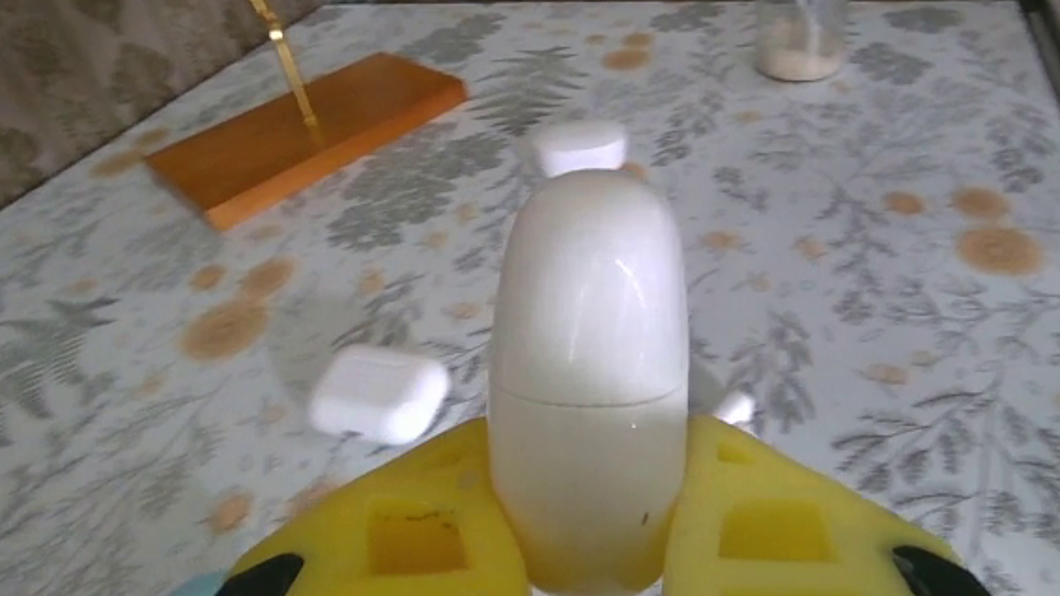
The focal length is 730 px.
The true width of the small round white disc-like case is 0.054 meters.
